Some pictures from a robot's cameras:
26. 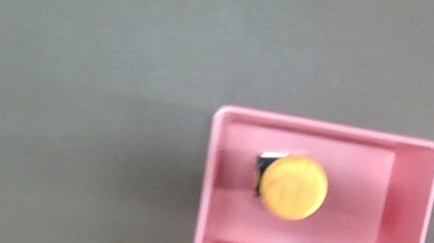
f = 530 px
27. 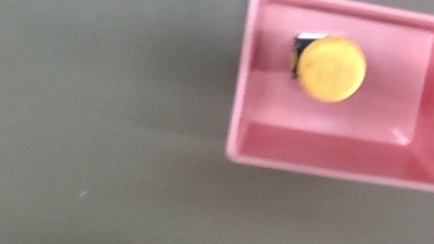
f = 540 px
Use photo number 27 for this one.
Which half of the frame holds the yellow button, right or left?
right
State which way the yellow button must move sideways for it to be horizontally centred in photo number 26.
left
